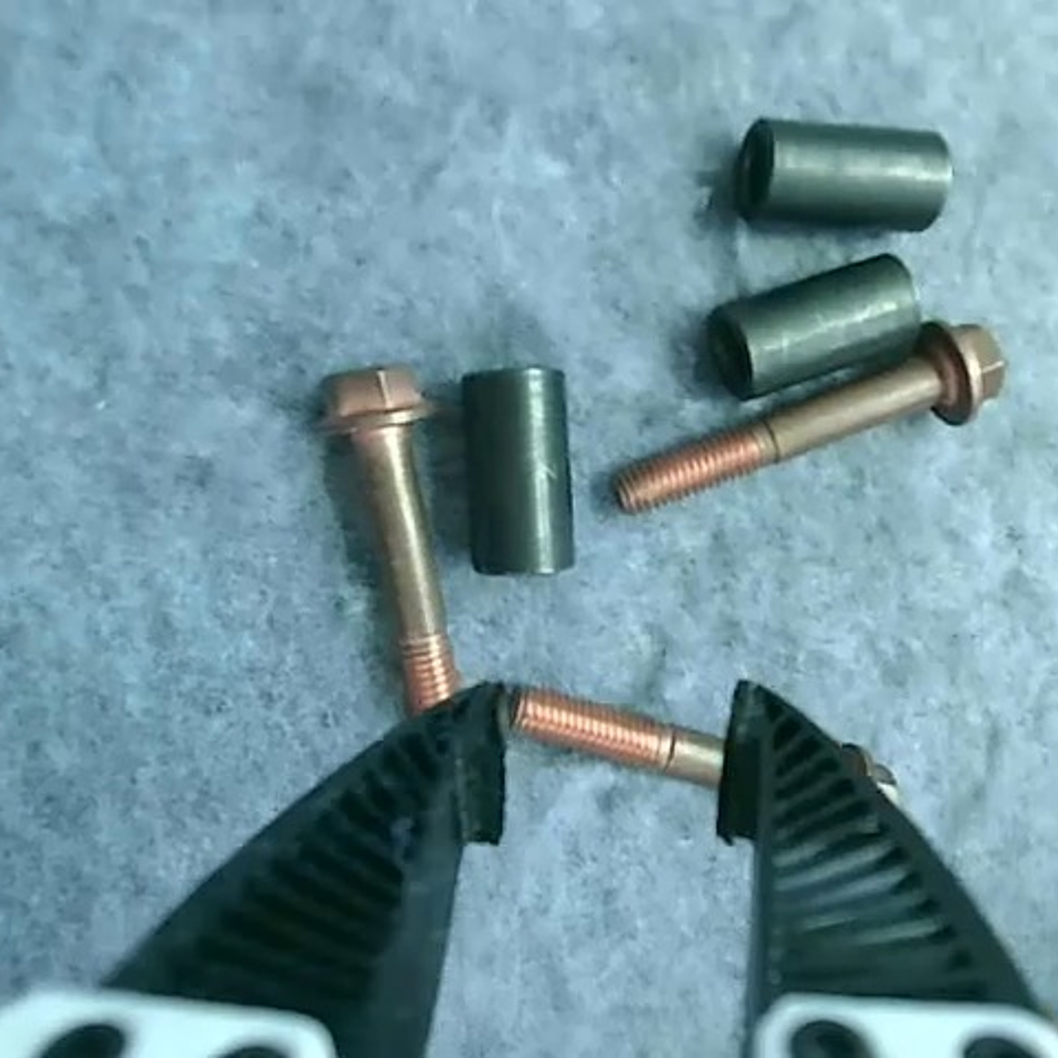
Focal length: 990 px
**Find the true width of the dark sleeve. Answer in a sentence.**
My estimate is 17 millimeters.

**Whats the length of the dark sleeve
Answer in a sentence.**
I'd put the dark sleeve at 34 millimeters.

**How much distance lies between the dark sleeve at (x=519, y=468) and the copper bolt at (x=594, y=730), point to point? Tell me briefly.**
approx 51 millimeters

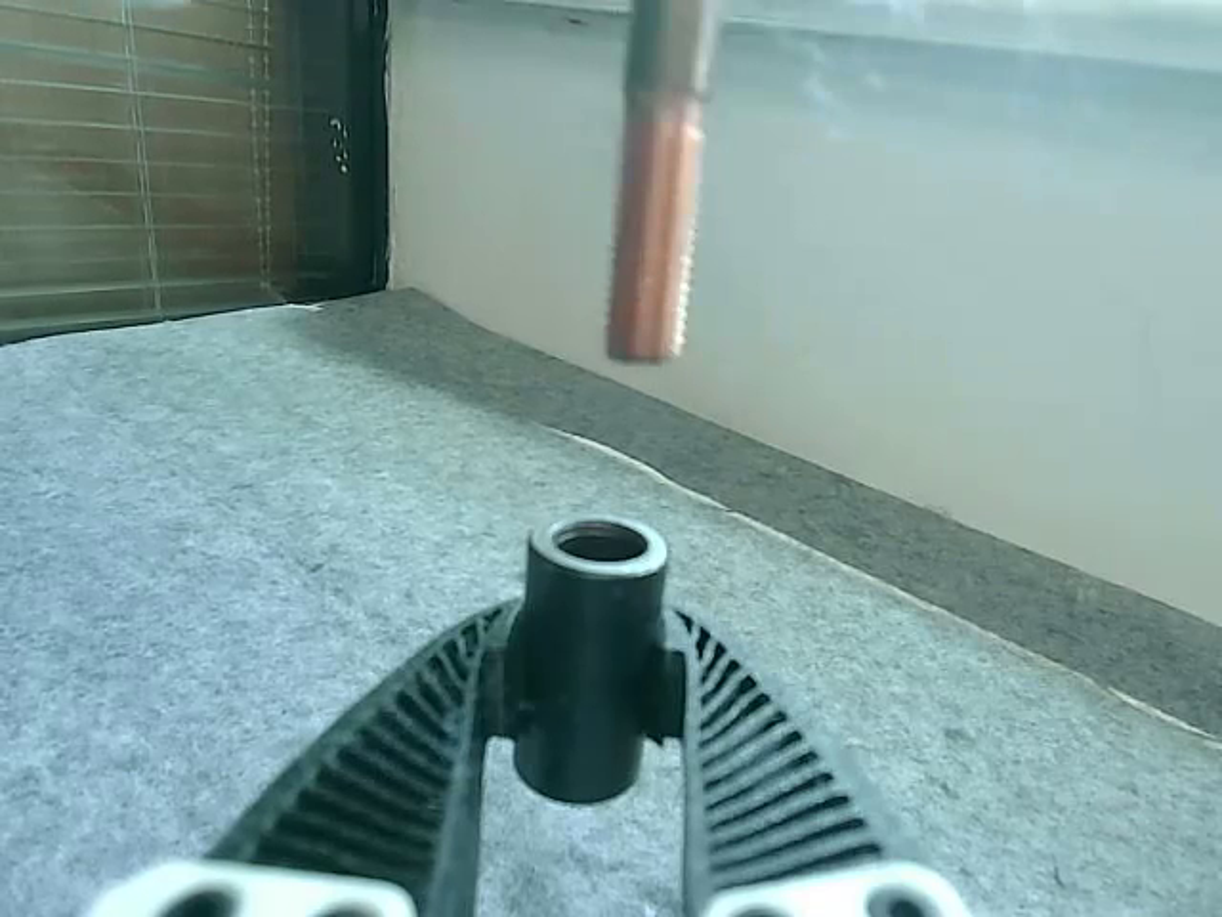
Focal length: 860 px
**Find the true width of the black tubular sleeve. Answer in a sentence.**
My estimate is 21 millimeters.

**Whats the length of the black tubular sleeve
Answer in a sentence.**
I'd put the black tubular sleeve at 40 millimeters.

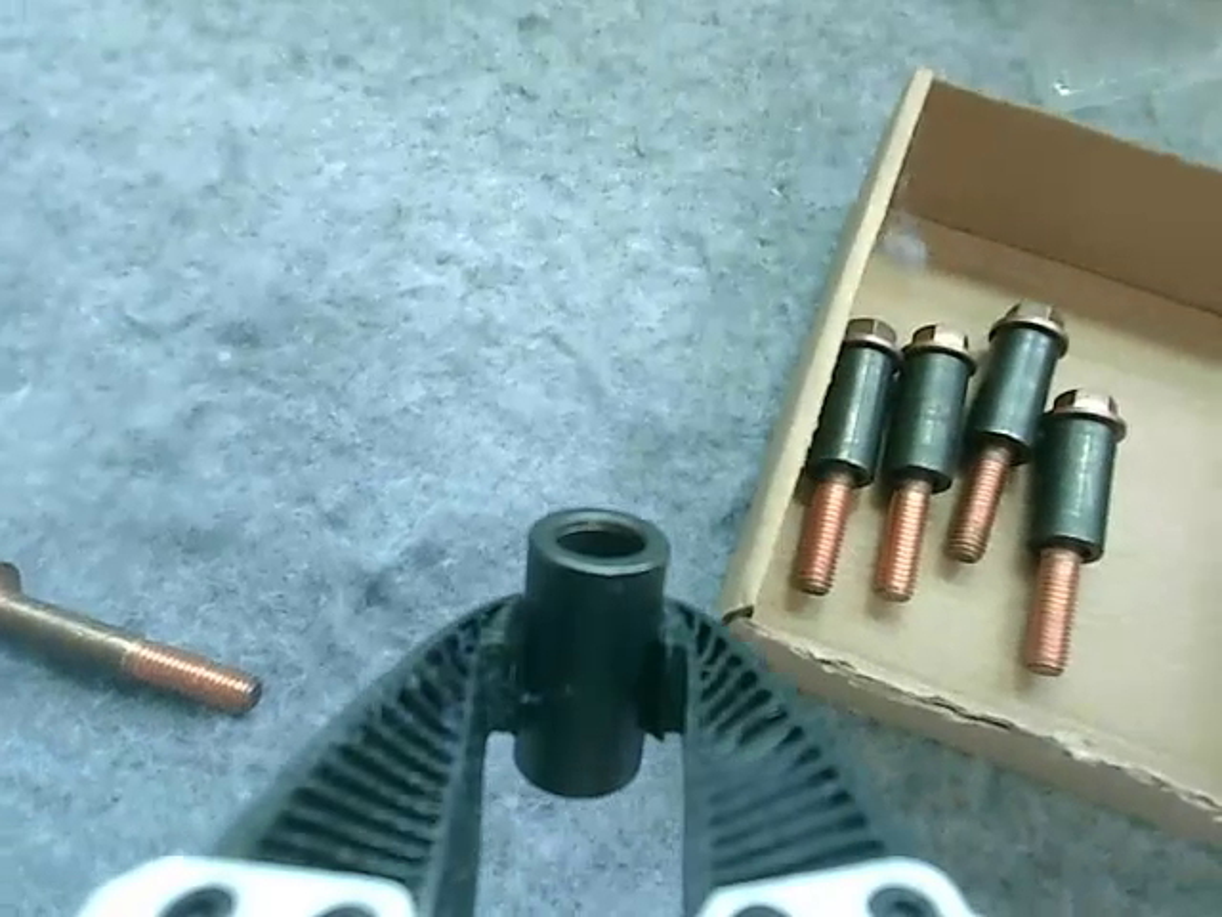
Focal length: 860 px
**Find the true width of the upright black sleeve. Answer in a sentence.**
My estimate is 19 millimeters.

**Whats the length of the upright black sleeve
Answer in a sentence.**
I'd put the upright black sleeve at 41 millimeters.

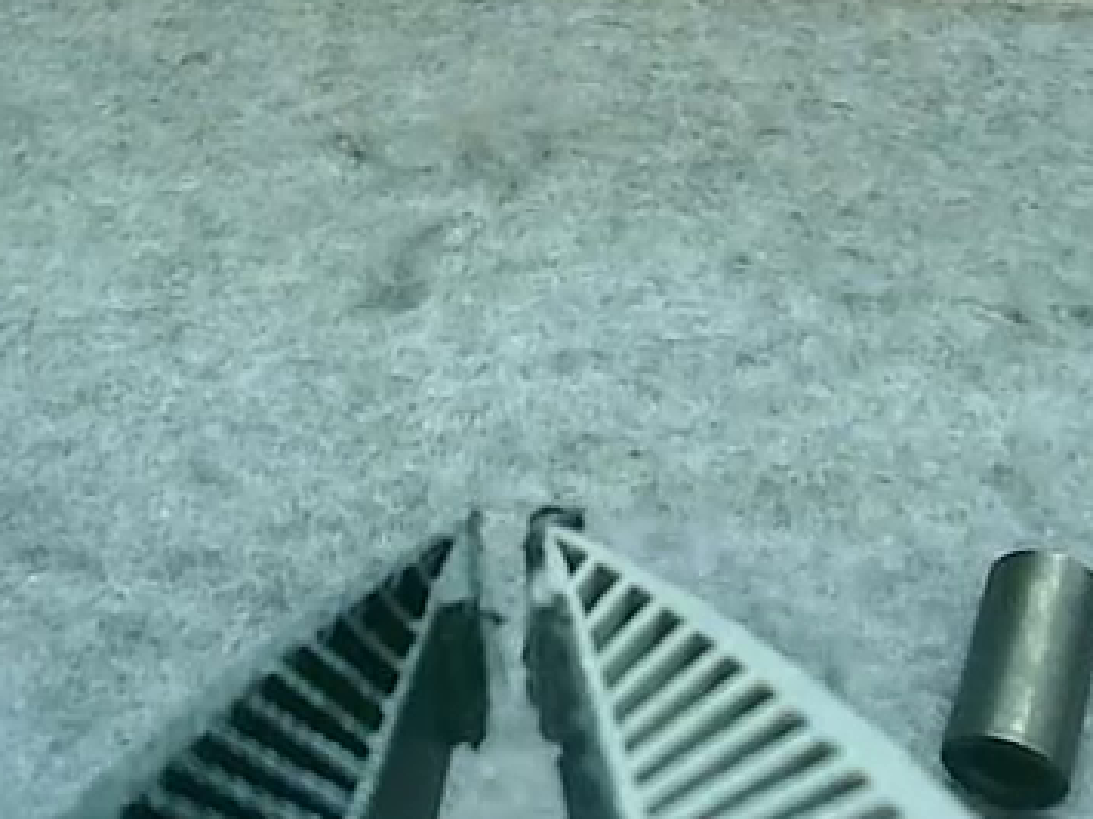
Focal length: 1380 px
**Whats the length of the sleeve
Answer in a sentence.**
I'd put the sleeve at 39 millimeters.

